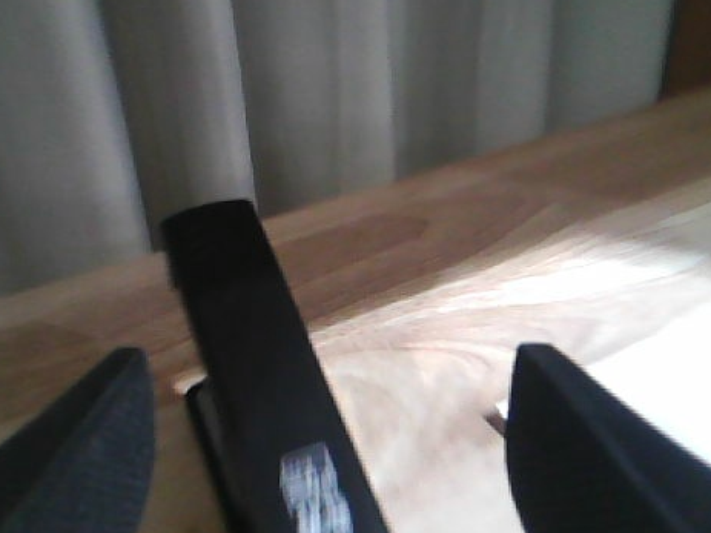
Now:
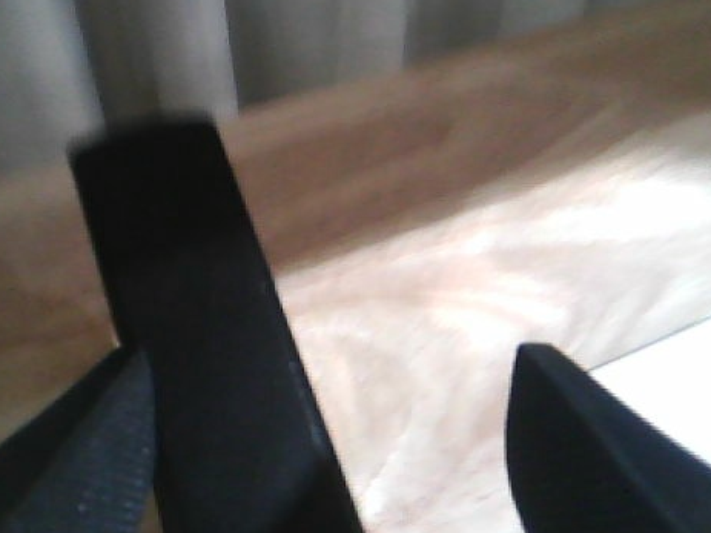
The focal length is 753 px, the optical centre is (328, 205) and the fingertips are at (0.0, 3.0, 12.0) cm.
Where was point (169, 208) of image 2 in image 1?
[225, 256]
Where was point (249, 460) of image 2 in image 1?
[284, 408]
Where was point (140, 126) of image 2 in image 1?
[203, 206]
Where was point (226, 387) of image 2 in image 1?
[266, 365]
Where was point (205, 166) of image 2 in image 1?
[246, 232]
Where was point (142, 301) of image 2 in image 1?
[209, 315]
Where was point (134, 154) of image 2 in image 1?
[199, 224]
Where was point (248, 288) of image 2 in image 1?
[281, 305]
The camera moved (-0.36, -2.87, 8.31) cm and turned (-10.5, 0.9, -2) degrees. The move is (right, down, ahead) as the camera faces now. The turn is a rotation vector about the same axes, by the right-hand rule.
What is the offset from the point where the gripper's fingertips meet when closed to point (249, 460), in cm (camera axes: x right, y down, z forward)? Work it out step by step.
Same point in image 1: (284, 408)
Lens distortion: small
Corrected for the turn = (284, 408) rotated by (10.5, -0.9, 2) degrees = (269, 264)
Disparity in y = 264 - 460 = -196 px
Pixels from centre = 264 - 205 = 59 px
Depth = (focal length * move down - pixels from centre * move ahead) / disparity = (753 * (-2.87) - 59 * 8.31) / (-196) = (-2161.11 - 490.29) / (-196) = -2651.4 / (-196) = 13.5 cm
Right of the camera = (x - centre x) * depth / focal length = (249 - 328) * 13.5 / 753 = -1.4 cm
Down from the camera = (y - centre y) * depth / focal length = (460 - 205) * 13.5 / 753 = 4.6 cm
From the fingertips = (right, down, depth) - fingertips = (-1.4, 4.6, 13.5) - (0.0, 3.0, 12.0) = (-1.4, 1.6, 1.5) cm
Would the fingertips close on that exact spot? no
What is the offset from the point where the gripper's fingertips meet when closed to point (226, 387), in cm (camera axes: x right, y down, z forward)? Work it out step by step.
Same point in image 1: (266, 365)
Lens distortion: small
Corrected for the turn = (266, 365) rotated by (10.5, -0.9, 2) degrees = (252, 222)
Disparity in y = 222 - 387 = -165 px
Pixels from centre = 222 - 205 = 17 px
Depth = (focal length * move down - pixels from centre * move ahead) / disparity = (753 * (-2.87) - 17 * 8.31) / (-165) = (-2161.11 - 141.27) / (-165) = -2302.38 / (-165) = 14.0 cm
Right of the camera = (x - centre x) * depth / focal length = (226 - 328) * 14.0 / 753 = -1.9 cm
Down from the camera = (y - centre y) * depth / focal length = (387 - 205) * 14.0 / 753 = 3.4 cm
From the fingertips = (right, down, depth) - fingertips = (-1.9, 3.4, 14.0) - (0.0, 3.0, 12.0) = (-1.9, 0.4, 2.0) cm
Would the fingertips close on that exact spot? no
